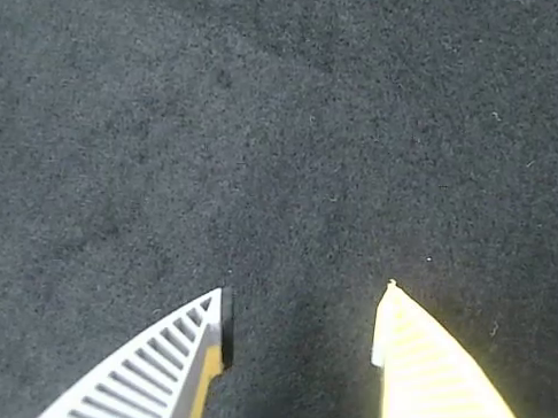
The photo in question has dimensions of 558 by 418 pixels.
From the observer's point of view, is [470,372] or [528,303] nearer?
[470,372]

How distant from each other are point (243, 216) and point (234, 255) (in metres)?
0.013

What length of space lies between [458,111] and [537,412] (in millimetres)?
93

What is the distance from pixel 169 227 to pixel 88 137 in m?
0.041

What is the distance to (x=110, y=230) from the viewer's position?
156mm

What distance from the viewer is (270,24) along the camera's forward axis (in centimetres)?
18.1

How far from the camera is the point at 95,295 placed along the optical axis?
15.0 centimetres

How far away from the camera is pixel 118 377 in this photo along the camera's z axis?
9.4 centimetres

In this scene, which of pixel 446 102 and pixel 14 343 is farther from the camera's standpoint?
pixel 446 102

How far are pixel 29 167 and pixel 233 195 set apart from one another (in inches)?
2.56

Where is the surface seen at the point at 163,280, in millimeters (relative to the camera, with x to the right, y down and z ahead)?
(-34, 21, 152)

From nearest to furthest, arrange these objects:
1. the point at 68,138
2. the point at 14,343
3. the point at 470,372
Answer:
the point at 470,372
the point at 14,343
the point at 68,138

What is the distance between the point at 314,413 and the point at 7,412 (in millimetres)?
84

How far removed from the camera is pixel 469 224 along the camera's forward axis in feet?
0.533

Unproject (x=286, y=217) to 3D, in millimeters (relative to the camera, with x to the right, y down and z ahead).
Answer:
(2, 3, 160)

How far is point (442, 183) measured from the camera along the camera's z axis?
6.55 inches

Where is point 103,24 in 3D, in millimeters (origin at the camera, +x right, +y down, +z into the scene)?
(-60, -63, 178)

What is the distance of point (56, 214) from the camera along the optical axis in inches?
6.17

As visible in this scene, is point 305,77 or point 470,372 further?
point 305,77

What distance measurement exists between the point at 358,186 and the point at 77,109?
94 mm

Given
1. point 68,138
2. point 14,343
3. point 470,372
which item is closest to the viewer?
point 470,372

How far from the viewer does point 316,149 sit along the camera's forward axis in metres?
0.167

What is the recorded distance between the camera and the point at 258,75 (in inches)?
6.88
